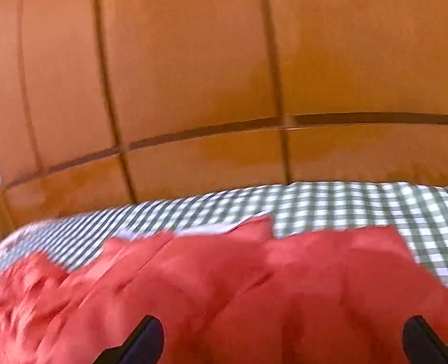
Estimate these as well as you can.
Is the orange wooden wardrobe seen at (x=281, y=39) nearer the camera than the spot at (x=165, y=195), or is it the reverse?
the orange wooden wardrobe seen at (x=281, y=39)
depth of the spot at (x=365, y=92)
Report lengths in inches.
18.1 in
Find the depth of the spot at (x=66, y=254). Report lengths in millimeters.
534 mm
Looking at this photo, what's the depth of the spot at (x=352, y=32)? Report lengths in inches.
16.9 in
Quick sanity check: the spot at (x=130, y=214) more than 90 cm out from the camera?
no
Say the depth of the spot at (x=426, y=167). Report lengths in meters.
0.462 m
